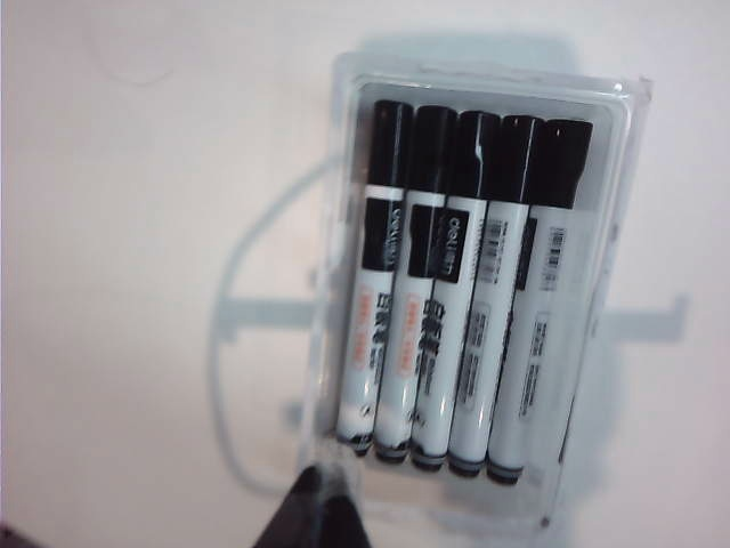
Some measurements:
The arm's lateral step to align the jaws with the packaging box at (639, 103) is 10.7 centimeters right.
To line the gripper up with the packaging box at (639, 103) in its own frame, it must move 3.3 centimeters up.
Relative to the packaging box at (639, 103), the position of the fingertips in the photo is lower.
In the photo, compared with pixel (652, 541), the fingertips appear higher.
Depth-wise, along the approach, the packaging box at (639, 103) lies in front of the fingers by 14.1 centimeters.
